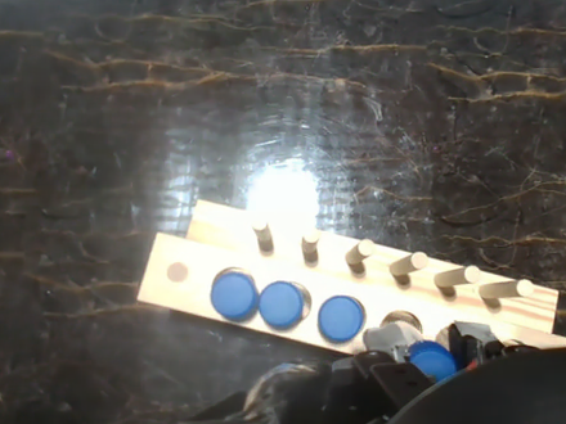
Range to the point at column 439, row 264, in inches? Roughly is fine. 14 in
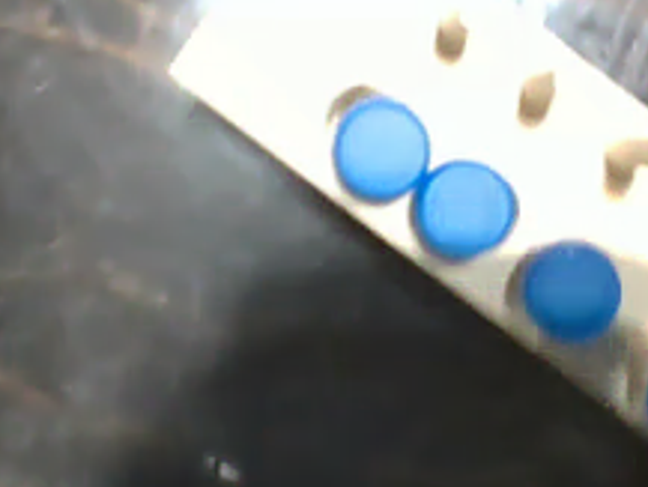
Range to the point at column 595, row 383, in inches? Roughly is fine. 12 in
